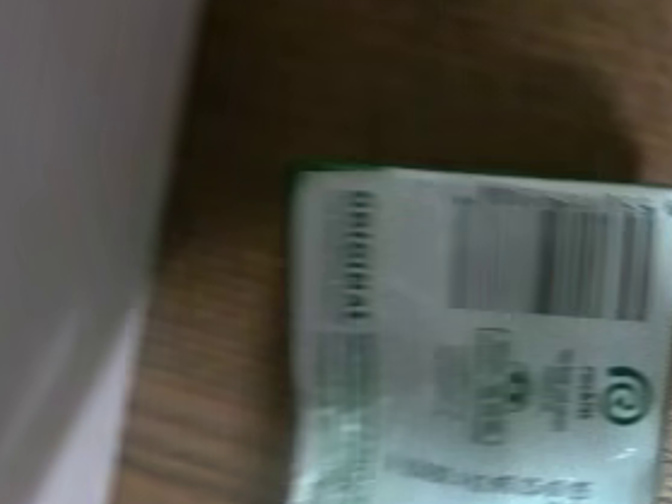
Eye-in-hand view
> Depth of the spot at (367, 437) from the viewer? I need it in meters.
0.106
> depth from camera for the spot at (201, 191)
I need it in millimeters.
139
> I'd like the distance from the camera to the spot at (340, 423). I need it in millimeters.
108
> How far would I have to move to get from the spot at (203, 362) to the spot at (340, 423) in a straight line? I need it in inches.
1.7
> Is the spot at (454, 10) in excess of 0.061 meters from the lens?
Yes.
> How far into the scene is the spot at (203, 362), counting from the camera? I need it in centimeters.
14.3
